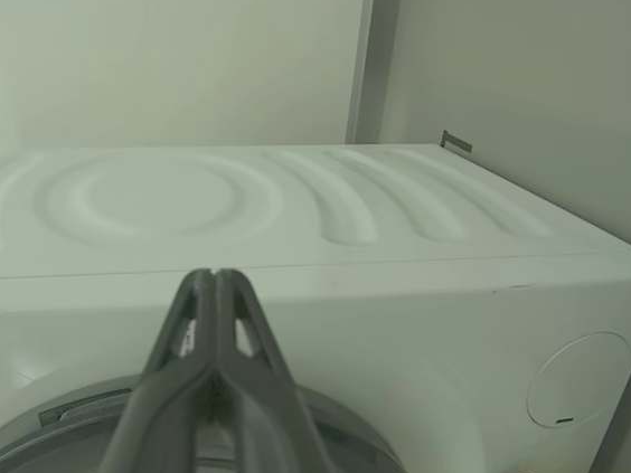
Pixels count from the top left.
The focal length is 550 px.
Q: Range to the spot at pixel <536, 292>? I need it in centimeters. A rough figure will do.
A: Roughly 49 centimeters.
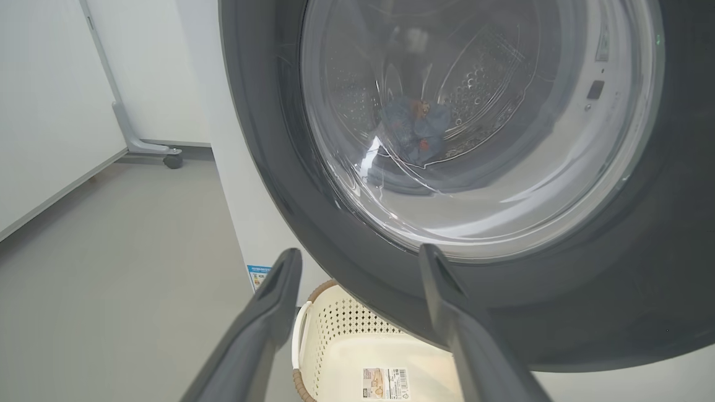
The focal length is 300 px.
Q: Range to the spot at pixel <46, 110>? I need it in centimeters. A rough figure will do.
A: Roughly 76 centimeters.
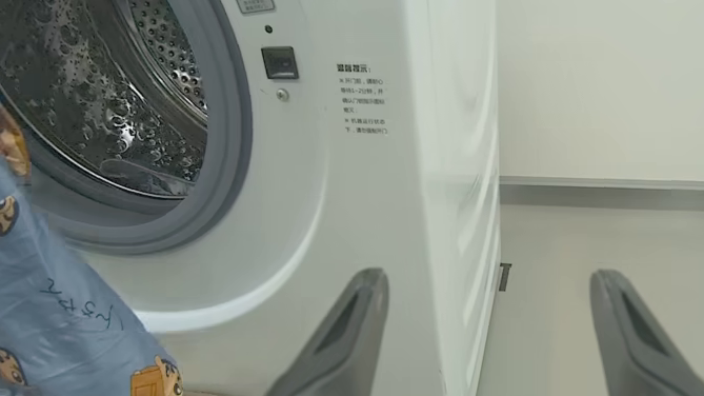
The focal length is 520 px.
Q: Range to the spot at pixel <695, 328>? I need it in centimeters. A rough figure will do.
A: Roughly 67 centimeters.
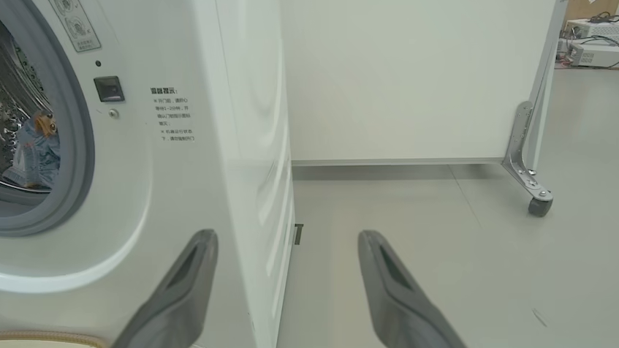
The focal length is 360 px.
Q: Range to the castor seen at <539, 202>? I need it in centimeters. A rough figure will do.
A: Roughly 89 centimeters.
